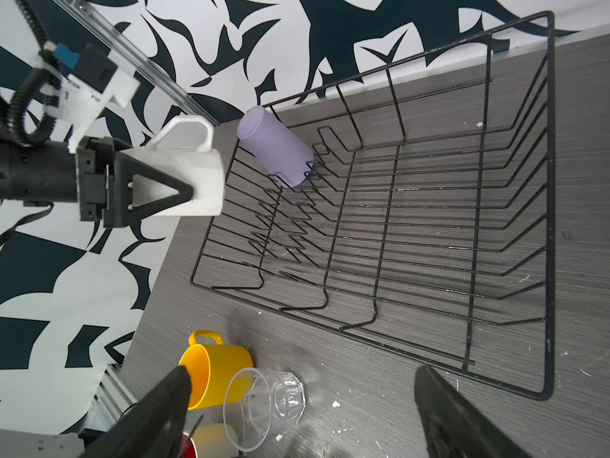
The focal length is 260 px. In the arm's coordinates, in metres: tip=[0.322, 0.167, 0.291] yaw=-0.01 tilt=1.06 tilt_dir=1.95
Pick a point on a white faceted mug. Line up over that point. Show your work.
White faceted mug: at (188, 174)
Going straight down, the gripper lands at: (438, 376)
Gap right in the picture ≈ -0.183 m
Gap up in the picture ≈ 0.188 m
Picture right, in the arm's axes = (cos(yaw), sin(yaw)) = (cos(-0.01), sin(-0.01)) = (1.000, -0.010)
Picture up, in the arm's axes = (-sin(yaw), cos(yaw)) = (0.010, 1.000)
Move = gap right * picture right + gap up * picture up = -0.183 * (1.000, -0.010) + 0.188 * (0.010, 1.000) = (-0.181, 0.190) m
Target = tip + move = (0.322, 0.167) + (-0.181, 0.190) = (0.141, 0.357) m
Length of the move = sqrt((-0.181)^2 + 0.190^2) = 0.262 m
Already lined up (within 0.02 m)? 0.262 >= 0.02, so no
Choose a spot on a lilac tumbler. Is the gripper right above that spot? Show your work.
Lilac tumbler: at (274, 147)
Going straight down, the gripper lands at: (438, 376)
Gap right in the picture ≈ -0.156 m
Gap up in the picture ≈ 0.300 m
Picture right, in the arm's axes = (cos(yaw), sin(yaw)) = (cos(-0.01), sin(-0.01)) = (1.000, -0.010)
Picture up, in the arm's axes = (-sin(yaw), cos(yaw)) = (0.010, 1.000)
Move = gap right * picture right + gap up * picture up = -0.156 * (1.000, -0.010) + 0.300 * (0.010, 1.000) = (-0.153, 0.302) m
Target = tip + move = (0.322, 0.167) + (-0.153, 0.302) = (0.169, 0.469) m
Length of the move = sqrt((-0.153)^2 + 0.302^2) = 0.339 m
Lined up (within 0.02 m)? 0.339 >= 0.02, so no
